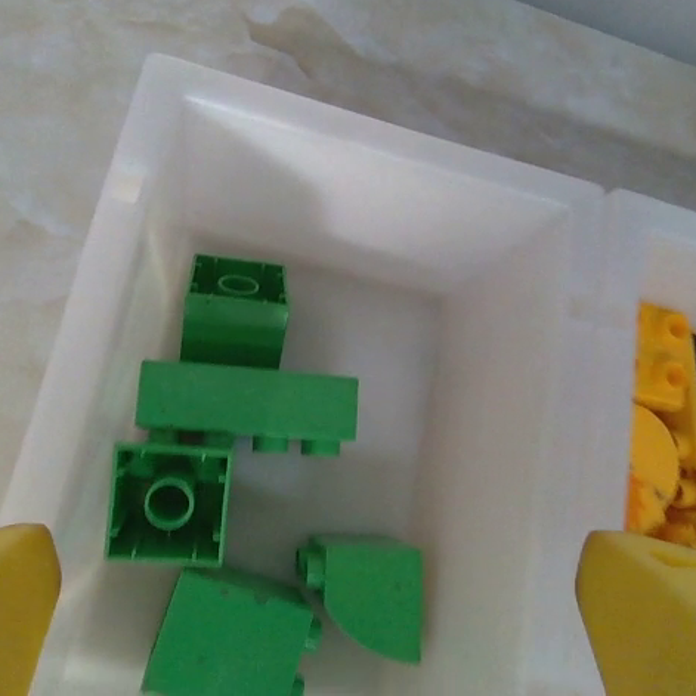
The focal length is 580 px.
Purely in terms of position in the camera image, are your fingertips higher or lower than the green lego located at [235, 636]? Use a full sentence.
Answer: In the camera image, the fingertips appear higher than the green lego located at [235, 636].
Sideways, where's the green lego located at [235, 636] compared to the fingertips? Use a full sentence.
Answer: Lining my fingers up with the green lego located at [235, 636] takes a sideways move of 0.022 m left.
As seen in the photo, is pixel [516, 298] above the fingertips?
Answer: Yes.
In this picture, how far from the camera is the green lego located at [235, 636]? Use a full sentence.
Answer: The green lego located at [235, 636] has a depth from the camera of 0.155 m.
